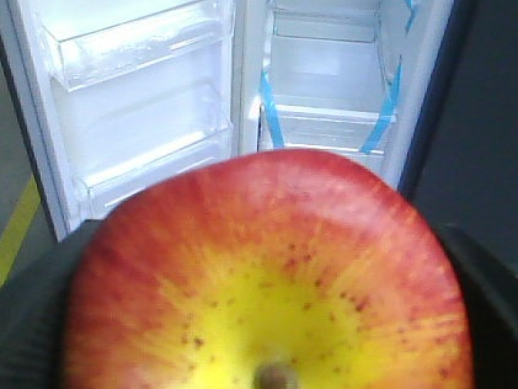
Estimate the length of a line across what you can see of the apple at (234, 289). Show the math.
Real span ≈ 5.8 cm
Edge pixels: (73, 289), (459, 289)
Apparent span = 459 − 73 = 386 px
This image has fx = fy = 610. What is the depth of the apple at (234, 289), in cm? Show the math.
Distance from the camera = focal length × real span / apparent span = 610 × 5.8 / 386 = 9.2 cm
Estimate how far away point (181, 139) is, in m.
1.104
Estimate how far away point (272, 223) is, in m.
0.092
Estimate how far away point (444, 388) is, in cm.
6.6
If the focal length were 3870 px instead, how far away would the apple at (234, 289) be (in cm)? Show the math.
Distance from the camera = focal length × real span / apparent span = 3870 × 5.8 / 386 = 58.2 cm
